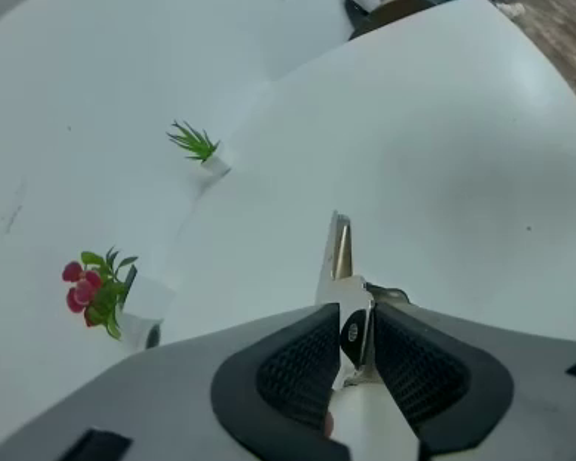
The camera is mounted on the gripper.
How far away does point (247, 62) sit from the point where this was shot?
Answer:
565 mm
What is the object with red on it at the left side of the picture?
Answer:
It is a potted plant with red flowers and green leaves.
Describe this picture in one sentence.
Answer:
A gripper with black textured fingers is at a shiny metal object over a white table, with potted plants standing near a white wall.
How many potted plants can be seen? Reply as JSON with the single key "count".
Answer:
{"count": 2}
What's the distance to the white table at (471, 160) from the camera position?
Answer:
128 mm
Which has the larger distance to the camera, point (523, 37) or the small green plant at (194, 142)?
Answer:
The small green plant at (194, 142)
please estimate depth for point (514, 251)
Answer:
89 mm
